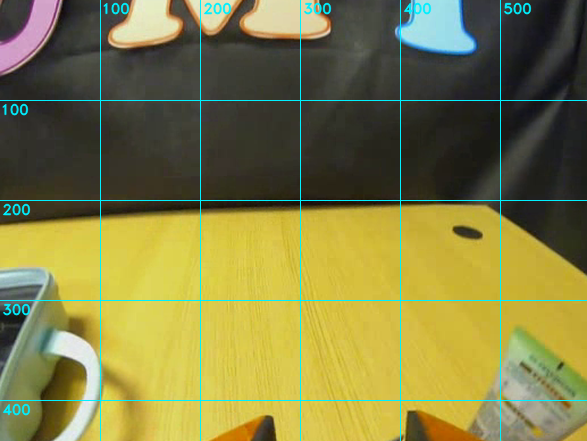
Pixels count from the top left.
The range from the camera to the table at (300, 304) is 15.2 in.
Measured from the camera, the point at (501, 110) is 24.7 in away.
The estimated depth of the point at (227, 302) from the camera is 15.3 in.
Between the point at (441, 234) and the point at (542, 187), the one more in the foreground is the point at (441, 234).
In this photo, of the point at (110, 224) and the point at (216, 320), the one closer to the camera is the point at (216, 320).
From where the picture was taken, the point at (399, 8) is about 20.5 in away.
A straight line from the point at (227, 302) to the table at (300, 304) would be 3.2 in long.
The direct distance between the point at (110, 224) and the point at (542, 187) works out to 36.3 in.
